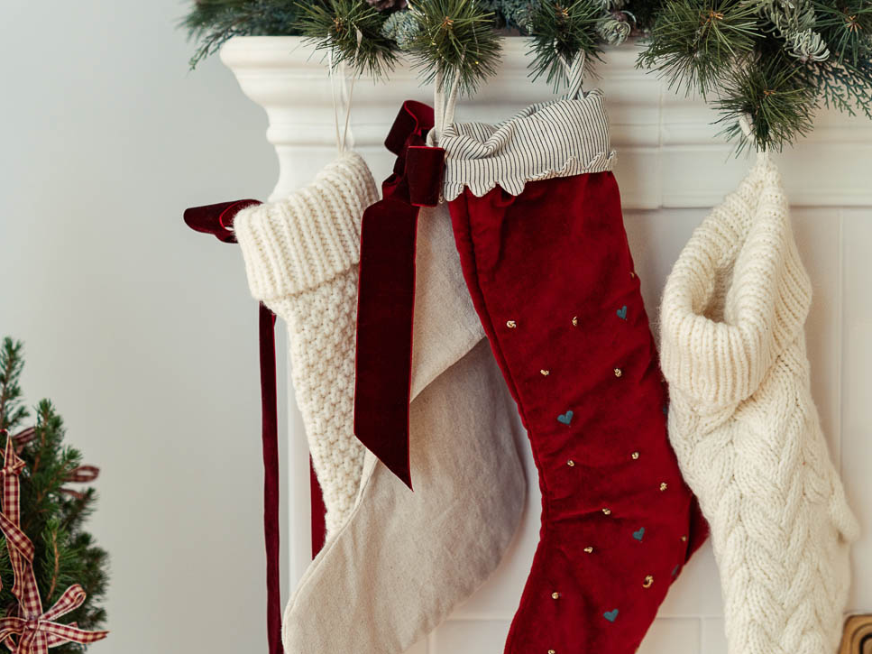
**Question:** Is the striped ticking cuff located at (527, 146) the larger one, or is the velvet ribbon bow located at (392, 290)?
**Answer:** The velvet ribbon bow.

**Question:** From the cream knit stocking located at (760, 463), how far is the striped ticking cuff located at (527, 146)? (Unit: centimetres)
**Answer:** 29.9 cm.

**Question:** How far off is the striped ticking cuff located at (527, 146) from whoever took this picture? (Unit: centimetres)
**Answer:** 88.0 cm.

